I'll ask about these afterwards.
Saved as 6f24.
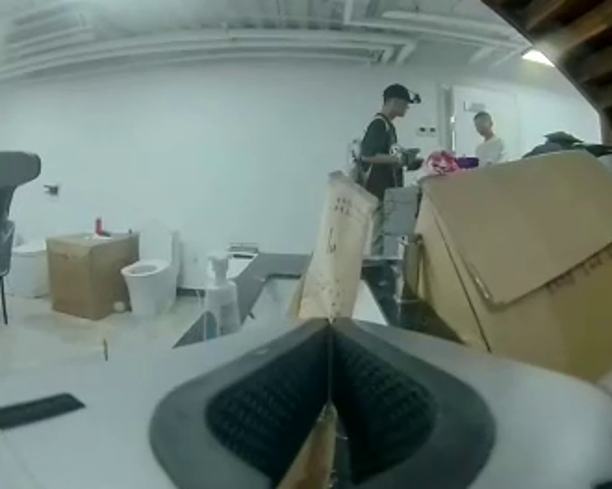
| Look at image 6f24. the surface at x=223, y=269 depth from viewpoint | 0.42 m. |
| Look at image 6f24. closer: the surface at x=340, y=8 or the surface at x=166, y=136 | The surface at x=340, y=8. |
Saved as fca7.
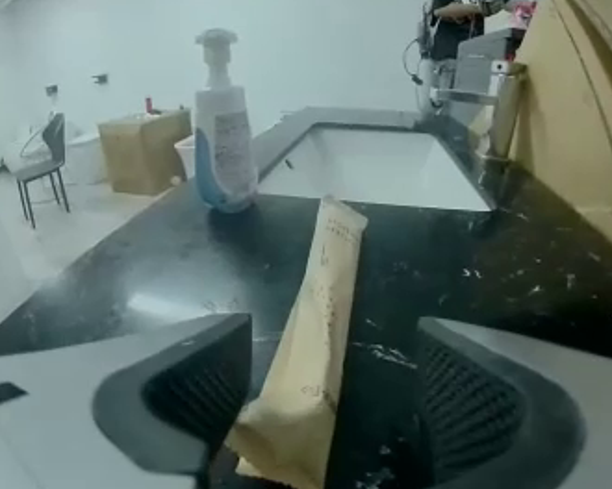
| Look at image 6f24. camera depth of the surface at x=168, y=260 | 2.71 m. |
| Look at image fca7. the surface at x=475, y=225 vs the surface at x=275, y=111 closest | The surface at x=475, y=225. |
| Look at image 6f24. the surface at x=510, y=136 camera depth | 2.55 m. |
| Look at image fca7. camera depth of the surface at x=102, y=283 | 0.20 m. |
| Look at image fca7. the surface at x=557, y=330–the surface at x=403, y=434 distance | 0.12 m. |
